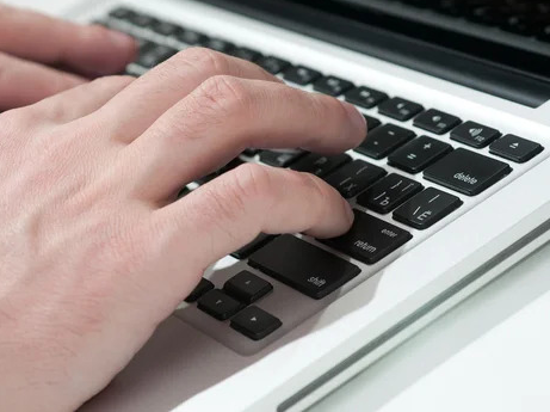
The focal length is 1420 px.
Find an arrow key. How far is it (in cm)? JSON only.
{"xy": [255, 323], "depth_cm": 44.9}
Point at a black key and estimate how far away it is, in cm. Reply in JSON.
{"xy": [303, 266], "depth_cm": 46.7}
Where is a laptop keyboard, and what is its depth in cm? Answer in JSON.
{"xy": [365, 174], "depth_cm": 50.1}
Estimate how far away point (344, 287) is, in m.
0.45
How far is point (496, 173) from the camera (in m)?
0.47
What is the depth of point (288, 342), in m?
0.44
